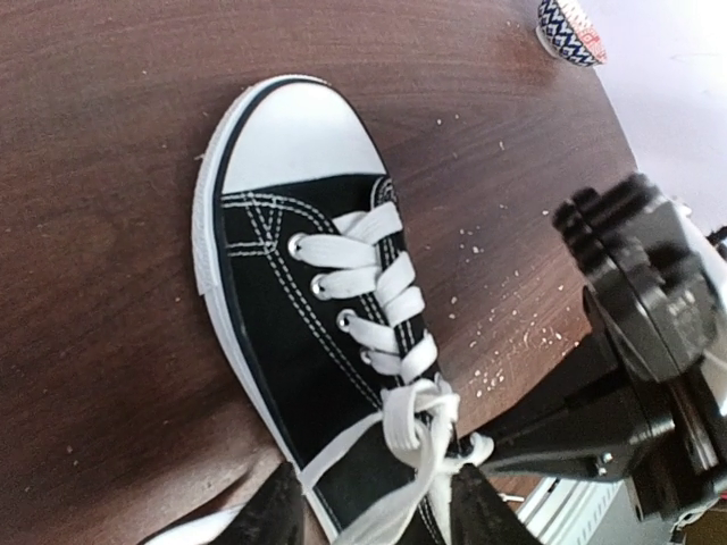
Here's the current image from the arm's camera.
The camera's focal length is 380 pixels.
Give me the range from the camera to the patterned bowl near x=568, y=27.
~318 mm

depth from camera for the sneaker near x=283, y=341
~137 mm

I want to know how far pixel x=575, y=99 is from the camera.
~396 mm

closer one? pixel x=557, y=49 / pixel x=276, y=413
pixel x=276, y=413

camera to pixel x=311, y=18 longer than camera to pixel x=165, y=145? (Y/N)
Y

